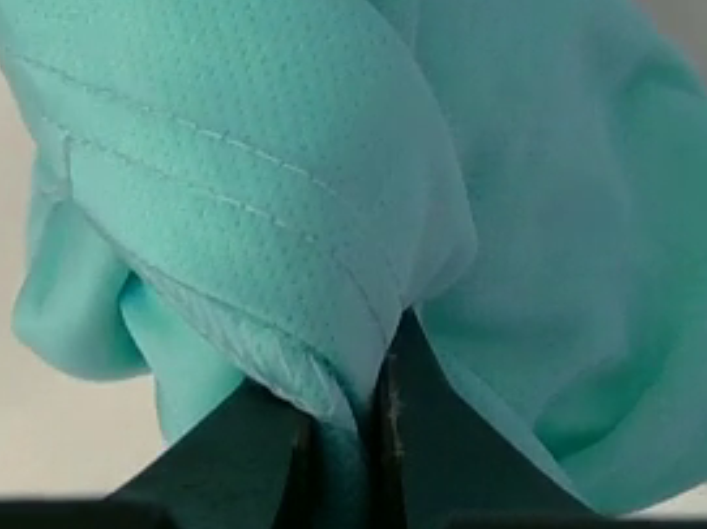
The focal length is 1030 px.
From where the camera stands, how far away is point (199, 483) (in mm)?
83

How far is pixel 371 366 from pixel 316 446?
17 mm

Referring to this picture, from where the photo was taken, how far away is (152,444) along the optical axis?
479 millimetres

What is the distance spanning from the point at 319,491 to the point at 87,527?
0.158 ft

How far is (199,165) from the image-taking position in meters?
0.110

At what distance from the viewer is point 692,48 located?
0.397 meters

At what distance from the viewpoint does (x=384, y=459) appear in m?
0.092

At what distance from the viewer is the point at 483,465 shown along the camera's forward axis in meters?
0.088

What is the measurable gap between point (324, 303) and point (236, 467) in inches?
1.01

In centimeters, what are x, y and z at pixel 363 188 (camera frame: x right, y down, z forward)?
(0.1, -0.9, 11.5)

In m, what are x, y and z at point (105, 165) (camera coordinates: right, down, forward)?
(-0.028, -0.011, 0.115)

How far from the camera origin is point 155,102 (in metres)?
0.113

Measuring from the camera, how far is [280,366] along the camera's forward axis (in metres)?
0.105

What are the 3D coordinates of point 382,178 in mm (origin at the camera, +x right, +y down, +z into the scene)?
(3, -10, 117)

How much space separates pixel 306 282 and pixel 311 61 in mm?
25

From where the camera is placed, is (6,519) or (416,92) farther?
(416,92)

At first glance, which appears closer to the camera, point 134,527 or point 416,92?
point 134,527

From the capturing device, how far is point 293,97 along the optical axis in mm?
112

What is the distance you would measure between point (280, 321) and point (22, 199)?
44.5cm
